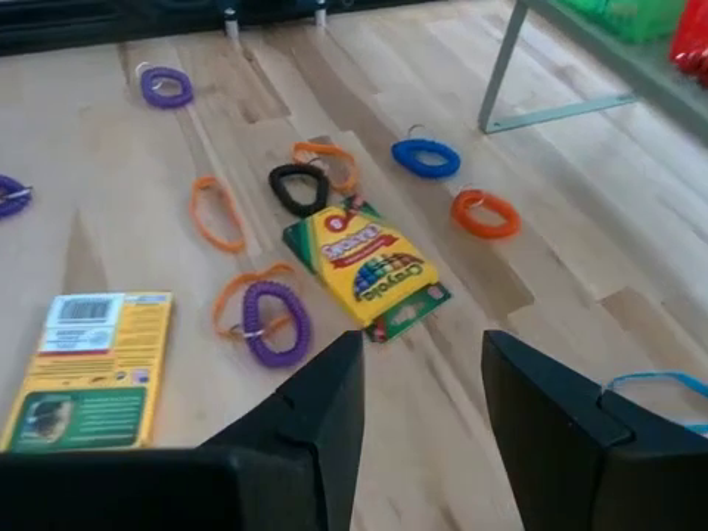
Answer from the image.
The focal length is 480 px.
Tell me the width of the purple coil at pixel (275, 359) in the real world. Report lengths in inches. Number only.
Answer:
1.7
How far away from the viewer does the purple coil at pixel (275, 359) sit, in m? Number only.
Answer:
0.290
